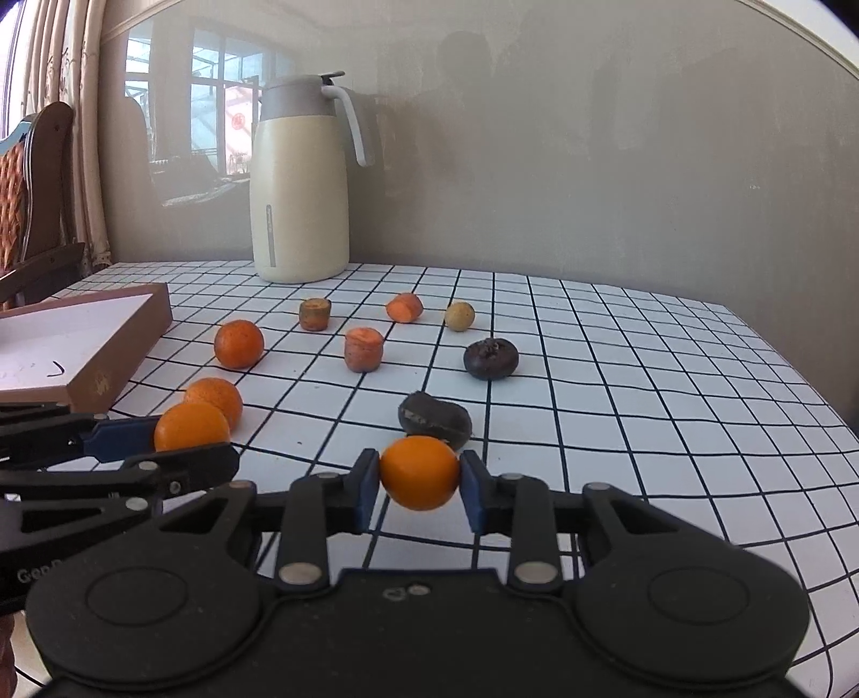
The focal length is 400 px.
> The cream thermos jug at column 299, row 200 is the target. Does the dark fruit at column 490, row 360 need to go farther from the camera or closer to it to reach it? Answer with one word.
farther
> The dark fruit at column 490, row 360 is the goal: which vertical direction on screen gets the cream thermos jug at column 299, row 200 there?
down
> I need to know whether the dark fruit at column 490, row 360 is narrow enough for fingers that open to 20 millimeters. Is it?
no
